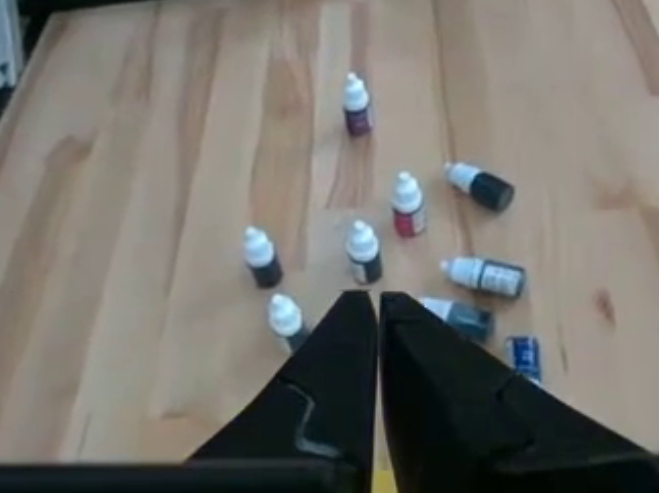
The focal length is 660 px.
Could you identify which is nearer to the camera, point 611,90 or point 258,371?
point 258,371

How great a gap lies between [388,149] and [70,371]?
0.834ft

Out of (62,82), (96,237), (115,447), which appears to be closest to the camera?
(115,447)

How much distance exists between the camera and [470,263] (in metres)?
0.385

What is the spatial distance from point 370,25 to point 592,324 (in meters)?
0.319

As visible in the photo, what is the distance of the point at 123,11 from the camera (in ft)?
2.073

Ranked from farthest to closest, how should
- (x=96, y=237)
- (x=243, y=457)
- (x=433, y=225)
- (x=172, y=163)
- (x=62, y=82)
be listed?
(x=62, y=82), (x=172, y=163), (x=96, y=237), (x=433, y=225), (x=243, y=457)

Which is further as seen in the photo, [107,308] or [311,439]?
[107,308]

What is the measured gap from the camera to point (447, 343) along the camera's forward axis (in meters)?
0.087

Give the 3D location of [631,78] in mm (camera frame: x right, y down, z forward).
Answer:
(218, -121, 473)

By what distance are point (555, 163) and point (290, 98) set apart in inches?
8.11

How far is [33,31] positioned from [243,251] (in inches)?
14.68

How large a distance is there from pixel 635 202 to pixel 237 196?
0.852 feet

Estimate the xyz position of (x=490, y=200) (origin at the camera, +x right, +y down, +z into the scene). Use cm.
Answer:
(10.0, -2.9, 41.5)

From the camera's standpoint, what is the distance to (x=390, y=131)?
0.480 metres

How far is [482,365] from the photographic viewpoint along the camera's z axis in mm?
80

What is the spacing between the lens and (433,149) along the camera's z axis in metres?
0.463

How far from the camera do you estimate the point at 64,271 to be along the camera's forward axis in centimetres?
44.7

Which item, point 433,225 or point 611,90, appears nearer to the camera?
point 433,225

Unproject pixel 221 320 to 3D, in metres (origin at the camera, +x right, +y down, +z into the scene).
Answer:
(-0.066, 0.045, 0.407)

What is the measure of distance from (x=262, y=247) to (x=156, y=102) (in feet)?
0.713

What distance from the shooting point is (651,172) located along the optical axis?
0.422 metres

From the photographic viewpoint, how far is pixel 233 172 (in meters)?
0.478
